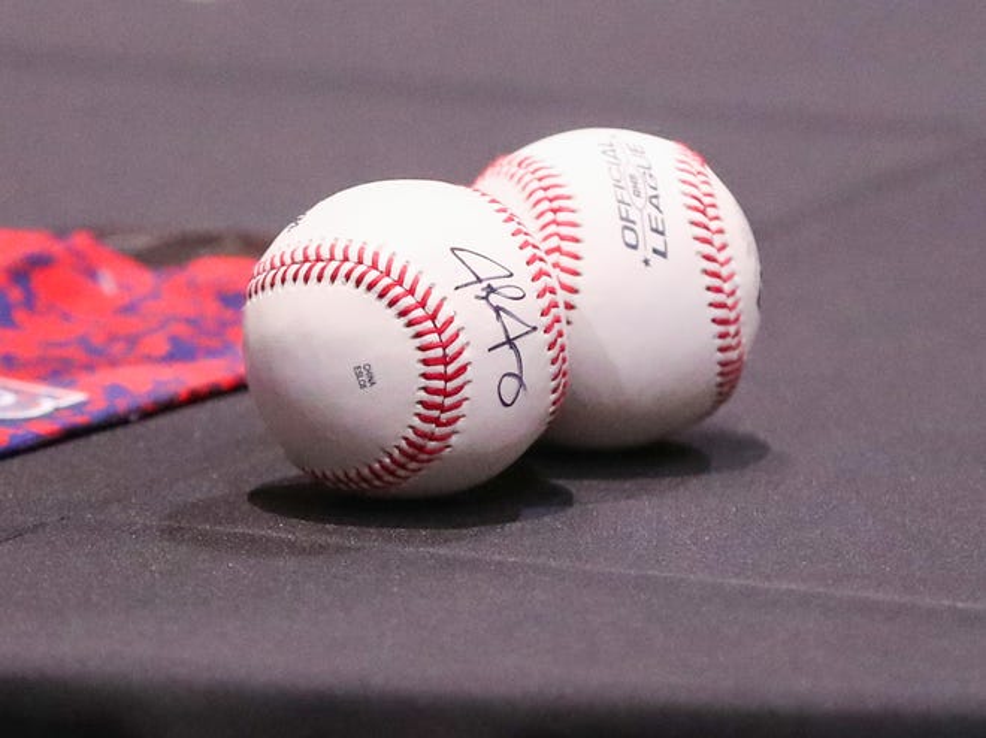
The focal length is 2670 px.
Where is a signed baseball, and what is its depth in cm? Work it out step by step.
Location: (405, 338)
Edges: (244, 344), (563, 332)
Apparent size = sqrt((563 - 244)**2 + (344 - 332)**2) = 319 px
Real size ~ 7.4 cm
Depth = focal length * real size / apparent size = 2670 * 7.4 / 319 = 61.9 cm
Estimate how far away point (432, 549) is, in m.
0.611
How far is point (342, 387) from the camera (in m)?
0.610
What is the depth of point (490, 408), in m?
0.616
